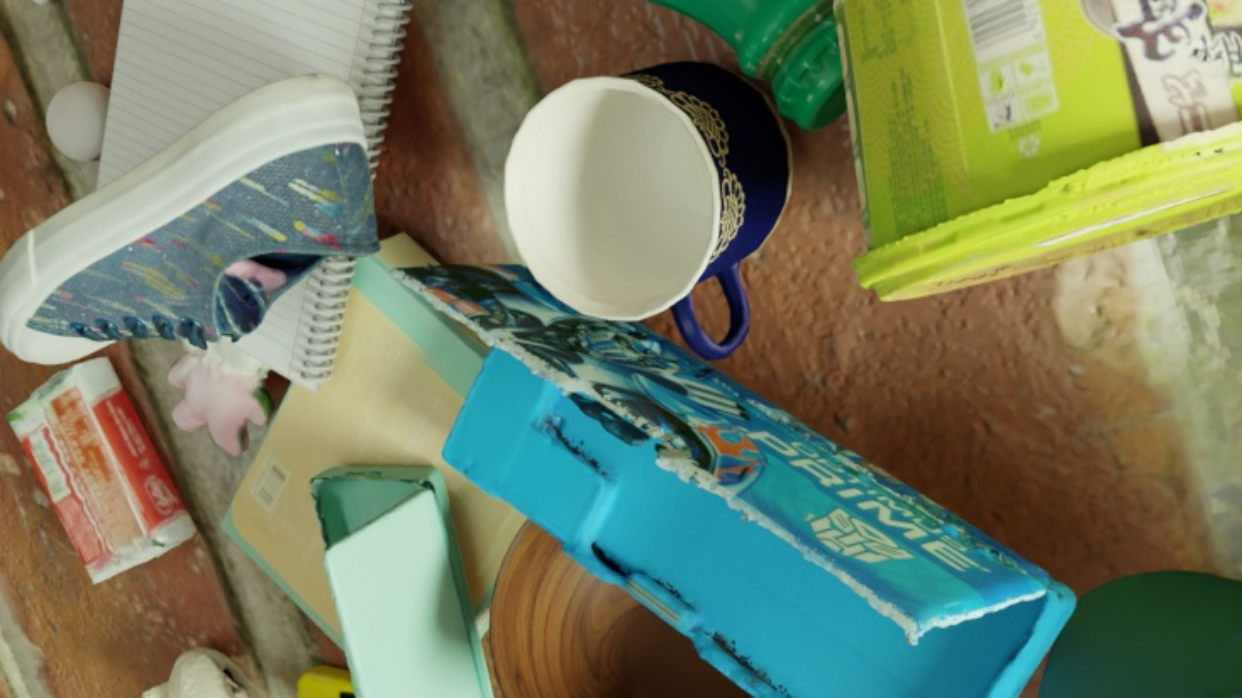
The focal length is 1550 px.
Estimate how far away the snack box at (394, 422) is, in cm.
73.9
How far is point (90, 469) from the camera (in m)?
0.863
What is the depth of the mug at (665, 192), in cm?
57.9
